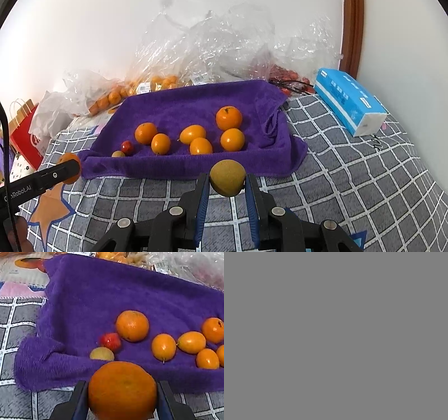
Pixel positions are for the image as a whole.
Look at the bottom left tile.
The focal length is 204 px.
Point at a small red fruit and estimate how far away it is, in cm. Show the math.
Position in the image: (109, 340)
Edges: (101, 336), (121, 345)
Size in pixels = √((121 - 101)² + (345 - 336)²) = 22 px
Real size ≈ 2.4 cm
Depth = focal length × real size / size in pixels = 204 × 2.4 / 22 = 22.3 cm
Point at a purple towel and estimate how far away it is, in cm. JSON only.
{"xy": [126, 290], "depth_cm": 33.9}
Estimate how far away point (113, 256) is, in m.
0.354
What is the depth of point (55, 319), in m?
0.209
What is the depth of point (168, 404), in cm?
9.3
